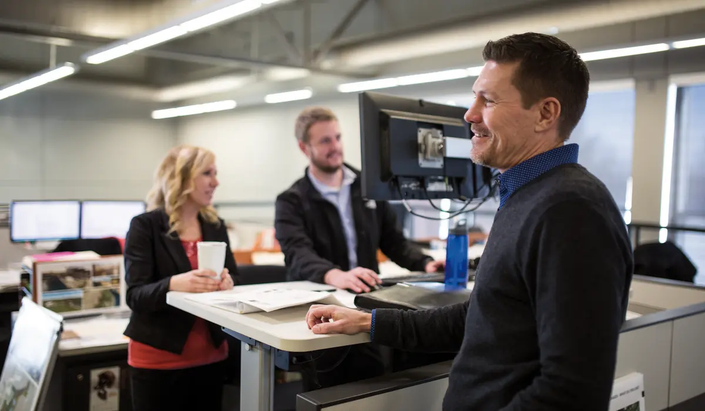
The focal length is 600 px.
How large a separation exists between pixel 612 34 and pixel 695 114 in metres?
1.09

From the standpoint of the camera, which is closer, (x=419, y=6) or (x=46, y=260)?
(x=46, y=260)

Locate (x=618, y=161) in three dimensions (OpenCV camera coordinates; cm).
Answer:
(283, -46, 636)

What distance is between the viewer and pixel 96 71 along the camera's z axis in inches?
412

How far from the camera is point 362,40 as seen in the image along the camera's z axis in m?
8.32

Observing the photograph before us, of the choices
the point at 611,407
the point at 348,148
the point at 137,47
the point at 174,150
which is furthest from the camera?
the point at 348,148

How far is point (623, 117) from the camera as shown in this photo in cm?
634

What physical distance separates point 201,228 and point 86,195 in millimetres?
8908

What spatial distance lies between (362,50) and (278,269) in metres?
6.07

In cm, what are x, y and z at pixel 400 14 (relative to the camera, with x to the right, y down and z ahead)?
(59, -236, 742)

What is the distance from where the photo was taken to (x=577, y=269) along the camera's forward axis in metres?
0.89

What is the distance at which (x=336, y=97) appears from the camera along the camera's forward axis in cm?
876

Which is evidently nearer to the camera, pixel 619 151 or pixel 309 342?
pixel 309 342

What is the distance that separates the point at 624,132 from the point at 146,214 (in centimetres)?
553

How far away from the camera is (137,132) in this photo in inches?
440

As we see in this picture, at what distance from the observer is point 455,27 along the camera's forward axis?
7031 mm

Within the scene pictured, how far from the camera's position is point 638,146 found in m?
5.88

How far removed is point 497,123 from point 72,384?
208 centimetres

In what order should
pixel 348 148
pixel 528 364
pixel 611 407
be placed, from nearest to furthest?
pixel 528 364
pixel 611 407
pixel 348 148

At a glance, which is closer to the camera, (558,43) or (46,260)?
(558,43)

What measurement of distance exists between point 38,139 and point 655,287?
31.9 feet

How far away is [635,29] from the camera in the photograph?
5.66 meters

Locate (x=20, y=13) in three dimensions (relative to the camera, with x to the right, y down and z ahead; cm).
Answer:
(-419, -242, 755)
